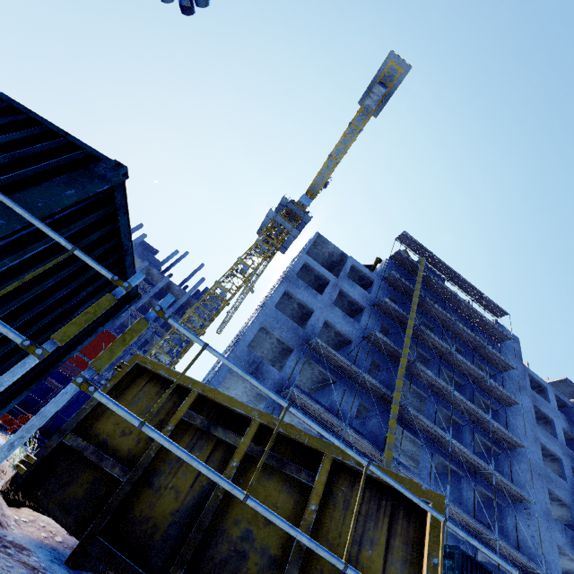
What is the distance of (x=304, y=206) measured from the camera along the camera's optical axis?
49562 mm

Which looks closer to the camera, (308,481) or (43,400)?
(308,481)

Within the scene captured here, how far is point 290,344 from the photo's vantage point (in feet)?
67.1

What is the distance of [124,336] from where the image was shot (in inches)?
59.5

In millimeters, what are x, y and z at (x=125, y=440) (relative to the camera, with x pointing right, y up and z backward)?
(-1662, -1580, -2947)

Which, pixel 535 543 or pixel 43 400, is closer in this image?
pixel 43 400

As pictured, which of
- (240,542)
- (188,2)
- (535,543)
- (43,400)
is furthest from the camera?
(535,543)

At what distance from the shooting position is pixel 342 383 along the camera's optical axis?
2069 cm

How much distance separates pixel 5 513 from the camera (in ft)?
7.56

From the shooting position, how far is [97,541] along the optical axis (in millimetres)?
2332

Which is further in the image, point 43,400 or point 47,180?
point 43,400

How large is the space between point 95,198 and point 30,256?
2.62 ft

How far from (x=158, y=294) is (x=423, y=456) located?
42599 mm

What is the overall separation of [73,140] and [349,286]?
978 inches

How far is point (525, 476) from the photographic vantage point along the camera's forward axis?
24.0m

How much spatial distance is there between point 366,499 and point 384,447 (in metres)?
19.8

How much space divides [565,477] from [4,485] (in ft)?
131

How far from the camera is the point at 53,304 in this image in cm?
326

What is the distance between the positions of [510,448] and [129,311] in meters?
43.8

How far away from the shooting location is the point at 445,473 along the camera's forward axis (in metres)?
23.3

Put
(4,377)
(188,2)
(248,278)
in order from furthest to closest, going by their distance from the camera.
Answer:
(248,278), (188,2), (4,377)

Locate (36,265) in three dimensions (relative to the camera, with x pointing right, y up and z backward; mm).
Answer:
(-2402, 202, -2750)

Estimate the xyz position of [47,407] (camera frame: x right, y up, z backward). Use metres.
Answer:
(-1.04, -0.52, -1.24)
